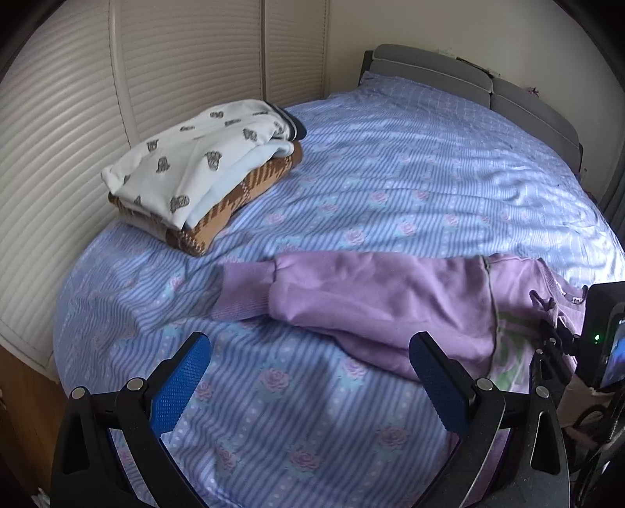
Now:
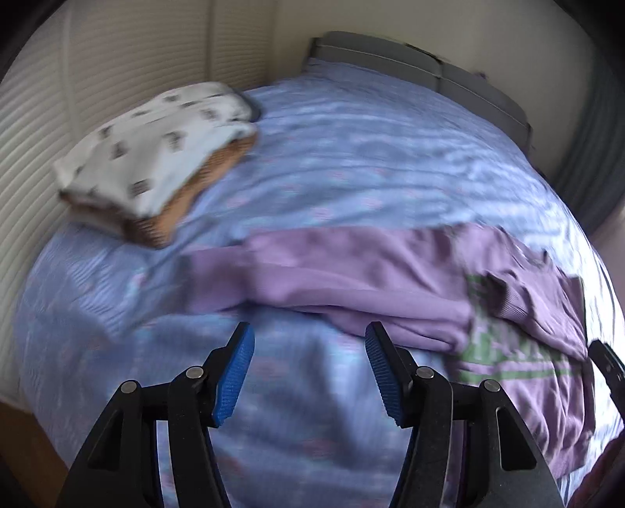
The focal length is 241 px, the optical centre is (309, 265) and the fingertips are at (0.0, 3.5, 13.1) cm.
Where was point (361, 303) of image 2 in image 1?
[373, 331]
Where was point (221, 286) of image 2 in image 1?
[245, 298]
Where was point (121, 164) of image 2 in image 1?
[164, 178]
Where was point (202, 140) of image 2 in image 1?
[242, 159]
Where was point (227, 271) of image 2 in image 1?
[252, 285]
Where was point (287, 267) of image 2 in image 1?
[307, 288]
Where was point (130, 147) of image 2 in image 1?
[172, 164]
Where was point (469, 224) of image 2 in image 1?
[507, 255]
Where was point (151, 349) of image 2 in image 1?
[173, 344]
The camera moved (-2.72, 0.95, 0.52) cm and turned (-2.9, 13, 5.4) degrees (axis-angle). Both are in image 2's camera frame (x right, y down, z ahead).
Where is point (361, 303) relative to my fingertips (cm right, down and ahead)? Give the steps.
Same point in image 1: (373, 331)
Lens distortion: small
With the camera's turn undone = (373, 331) rotated by (2.9, -13, -5.4) degrees = (322, 312)
Disparity in x = 322 − 361 = -39 px
Pixels from centre = 322 − 309 = 13 px
Depth = (focal length × move right − pixels from centre × move ahead) / disparity = (241 × (-2.72) − 13 × 0.52) / (-39) = (-655.52 − 6.76) / (-39) = -662.28 / (-39) = 17.0 cm
Right of the camera = (x − centre x) × depth / focal length = (361 − 309) × 17.0 / 241 = 3.7 cm
Down from the camera = (y − centre y) × depth / focal length = (303 − 265) × 17.0 / 241 = 2.7 cm
From the fingertips = (right, down, depth) − fingertips = (3.7, 2.7, 17.0) − (0.0, 3.5, 13.1) = (3.7, -0.8, 3.9) cm
Between the fingers? no
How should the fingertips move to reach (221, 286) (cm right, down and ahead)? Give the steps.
Same point in image 1: (245, 298)
Lens distortion: too large to triangulate
Estimated depth ≈ 17.6 cm
Right of the camera ≈ -6.8 cm
Down from the camera ≈ 1.6 cm
From the fingertips = (right, down, depth) − fingertips = (-6.8, 1.6, 17.6) − (0.0, 3.5, 13.1) = (-6.8, -1.9, 4.5) cm
Between the fingers? no
